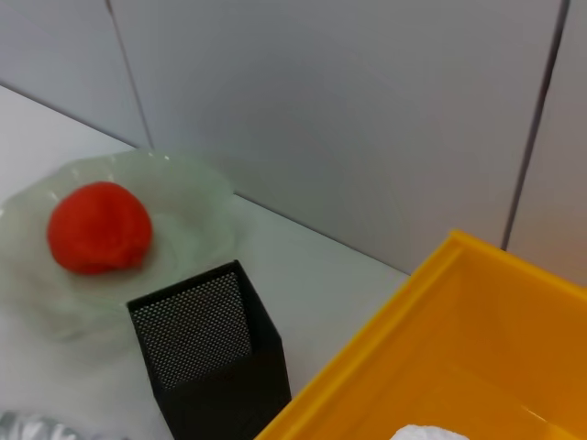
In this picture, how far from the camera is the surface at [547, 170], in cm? Around 33.7 cm.
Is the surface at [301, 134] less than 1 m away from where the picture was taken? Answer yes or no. Yes.
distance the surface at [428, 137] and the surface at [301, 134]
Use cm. It's about 11.8 cm.
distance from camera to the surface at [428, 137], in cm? Roughly 37.8 cm from the viewpoint.
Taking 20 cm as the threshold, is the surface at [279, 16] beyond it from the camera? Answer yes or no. Yes.
